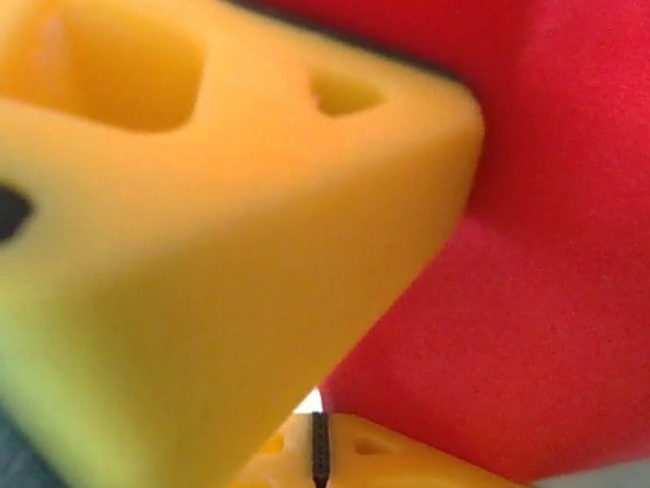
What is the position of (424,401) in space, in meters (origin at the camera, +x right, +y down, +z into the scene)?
(0.012, 0.019, 0.073)

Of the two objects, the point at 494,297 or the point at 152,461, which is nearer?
the point at 152,461

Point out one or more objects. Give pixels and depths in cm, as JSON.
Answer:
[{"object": "paper", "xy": [626, 187], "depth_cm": 4.4}]

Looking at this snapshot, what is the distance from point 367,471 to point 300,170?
5.0cm

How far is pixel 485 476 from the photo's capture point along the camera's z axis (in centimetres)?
7.0

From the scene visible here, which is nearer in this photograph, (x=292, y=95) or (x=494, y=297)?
(x=292, y=95)

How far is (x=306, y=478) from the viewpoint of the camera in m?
0.07

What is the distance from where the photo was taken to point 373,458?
0.247 feet

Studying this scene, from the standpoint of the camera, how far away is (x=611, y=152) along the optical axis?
0.04m

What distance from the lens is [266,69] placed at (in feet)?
0.12

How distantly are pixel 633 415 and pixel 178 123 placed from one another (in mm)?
47

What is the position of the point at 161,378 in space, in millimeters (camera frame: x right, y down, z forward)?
(-9, 7, 32)

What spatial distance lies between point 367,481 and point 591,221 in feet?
0.13

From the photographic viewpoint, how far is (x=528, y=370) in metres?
0.06

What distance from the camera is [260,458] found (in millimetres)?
75

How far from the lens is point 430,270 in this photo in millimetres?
61

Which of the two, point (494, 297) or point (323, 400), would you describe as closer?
point (494, 297)
